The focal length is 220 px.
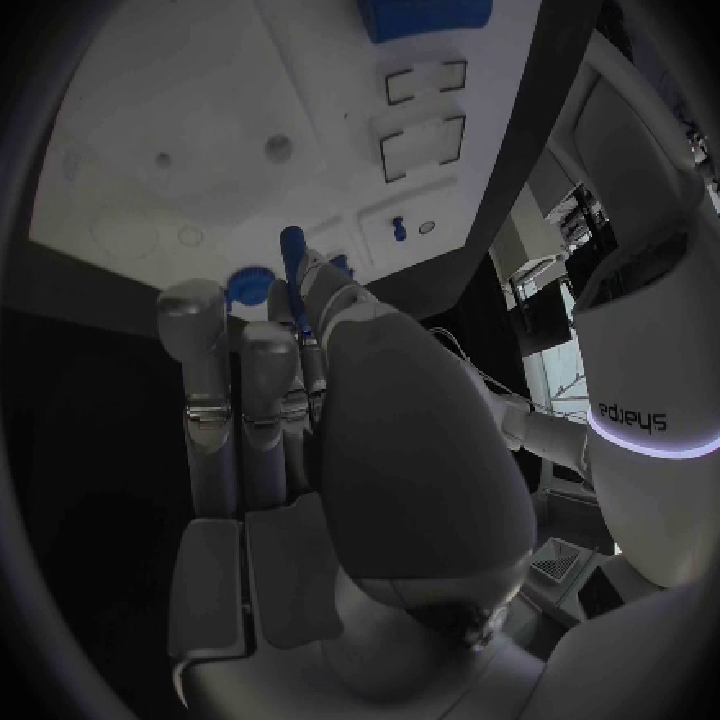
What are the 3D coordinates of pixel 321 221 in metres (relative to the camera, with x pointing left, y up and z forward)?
(0.038, 0.111, 0.202)

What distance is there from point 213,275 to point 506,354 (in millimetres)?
1589

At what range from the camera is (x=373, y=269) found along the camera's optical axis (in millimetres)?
323

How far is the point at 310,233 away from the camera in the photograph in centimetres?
21.0

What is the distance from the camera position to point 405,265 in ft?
1.13

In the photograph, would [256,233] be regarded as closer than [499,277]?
Yes

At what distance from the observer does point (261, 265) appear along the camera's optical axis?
23.1 centimetres

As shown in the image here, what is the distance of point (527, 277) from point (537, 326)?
0.35 metres

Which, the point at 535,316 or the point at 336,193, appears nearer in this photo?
the point at 336,193

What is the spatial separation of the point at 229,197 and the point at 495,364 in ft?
5.12

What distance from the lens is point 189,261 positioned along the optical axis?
0.566 feet

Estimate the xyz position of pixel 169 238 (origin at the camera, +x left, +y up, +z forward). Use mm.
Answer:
(167, 85, 138)

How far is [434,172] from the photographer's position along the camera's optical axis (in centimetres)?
17.8

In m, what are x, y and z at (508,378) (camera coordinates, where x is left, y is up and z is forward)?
(-0.992, -0.104, 1.282)

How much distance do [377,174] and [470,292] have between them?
4.681 ft

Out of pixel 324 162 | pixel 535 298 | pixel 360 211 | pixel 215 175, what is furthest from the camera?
pixel 535 298

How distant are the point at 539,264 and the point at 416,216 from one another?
1665 mm

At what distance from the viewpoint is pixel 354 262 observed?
0.29 m

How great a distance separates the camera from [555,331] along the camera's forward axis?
1.14 metres

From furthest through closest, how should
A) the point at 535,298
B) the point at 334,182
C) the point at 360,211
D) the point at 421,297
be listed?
the point at 535,298 → the point at 421,297 → the point at 360,211 → the point at 334,182

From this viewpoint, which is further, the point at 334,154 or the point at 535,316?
the point at 535,316

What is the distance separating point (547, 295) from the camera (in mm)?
1191

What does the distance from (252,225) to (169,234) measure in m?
0.08
